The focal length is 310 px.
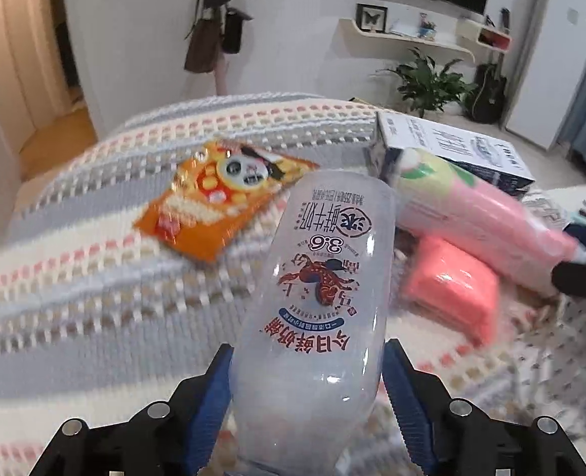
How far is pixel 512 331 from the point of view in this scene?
0.460 ft

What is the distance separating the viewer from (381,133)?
205mm

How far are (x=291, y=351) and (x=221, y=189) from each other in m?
0.129

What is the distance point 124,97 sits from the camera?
133.0 cm

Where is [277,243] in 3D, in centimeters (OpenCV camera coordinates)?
(-0.6, 0.2, 12.7)

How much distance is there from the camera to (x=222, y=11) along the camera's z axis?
0.998 m

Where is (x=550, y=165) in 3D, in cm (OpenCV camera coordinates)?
(198.3, -64.0, 176.3)

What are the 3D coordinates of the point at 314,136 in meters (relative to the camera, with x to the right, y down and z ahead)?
(0.017, -0.085, 0.252)

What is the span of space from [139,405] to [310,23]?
176.3 cm

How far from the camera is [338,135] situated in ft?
0.843

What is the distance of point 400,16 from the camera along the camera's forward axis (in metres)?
1.430

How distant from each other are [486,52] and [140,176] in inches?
99.67

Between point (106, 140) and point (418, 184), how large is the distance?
0.860ft

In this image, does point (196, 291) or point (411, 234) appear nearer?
point (196, 291)

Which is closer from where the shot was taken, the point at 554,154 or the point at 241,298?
the point at 241,298

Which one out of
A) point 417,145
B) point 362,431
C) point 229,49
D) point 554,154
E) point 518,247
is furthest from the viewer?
point 554,154

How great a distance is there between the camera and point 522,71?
1.634 metres

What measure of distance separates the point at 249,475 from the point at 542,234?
189mm

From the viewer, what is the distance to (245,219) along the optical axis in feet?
0.585

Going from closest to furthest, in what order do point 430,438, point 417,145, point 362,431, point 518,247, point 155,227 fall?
point 430,438 < point 362,431 < point 518,247 < point 155,227 < point 417,145

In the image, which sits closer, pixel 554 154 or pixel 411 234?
pixel 411 234

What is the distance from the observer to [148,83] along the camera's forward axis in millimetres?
1328

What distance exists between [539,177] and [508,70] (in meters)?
0.975
